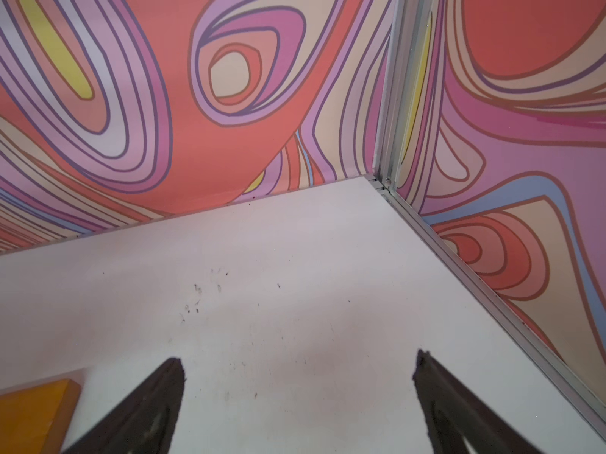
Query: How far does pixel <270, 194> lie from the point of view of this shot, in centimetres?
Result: about 49.3cm
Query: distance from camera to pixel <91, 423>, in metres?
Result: about 0.220m
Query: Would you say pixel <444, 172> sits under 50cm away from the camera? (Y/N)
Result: Y
